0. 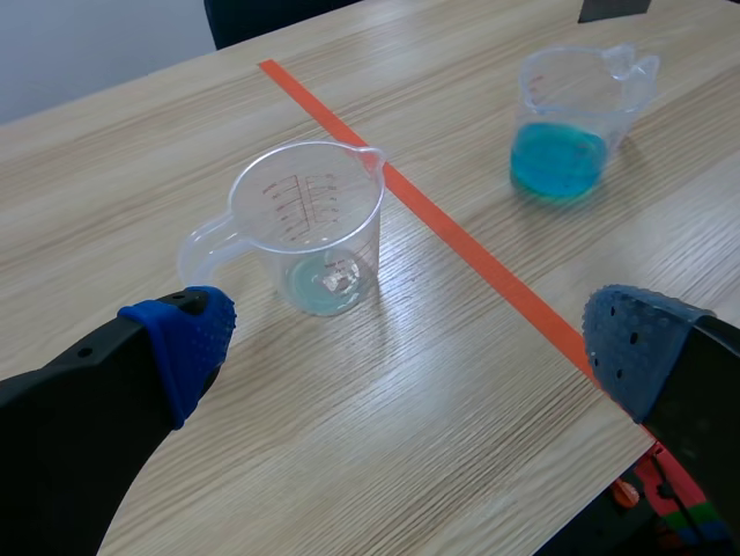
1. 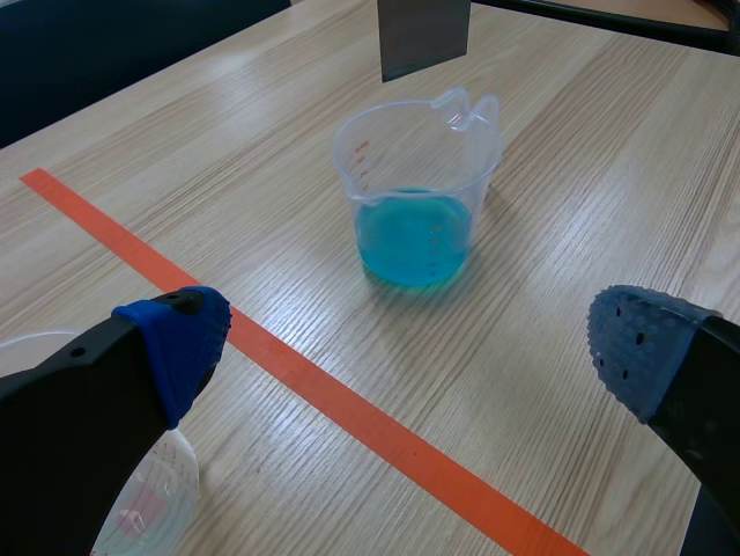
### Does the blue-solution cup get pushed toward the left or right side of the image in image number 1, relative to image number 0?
left

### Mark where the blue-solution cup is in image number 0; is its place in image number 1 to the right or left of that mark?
left

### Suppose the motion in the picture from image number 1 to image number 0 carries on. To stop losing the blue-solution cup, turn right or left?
right

